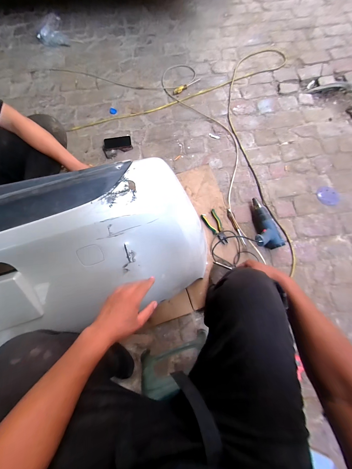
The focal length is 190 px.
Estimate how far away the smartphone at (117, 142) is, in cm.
109.2
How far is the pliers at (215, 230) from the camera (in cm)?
96.8
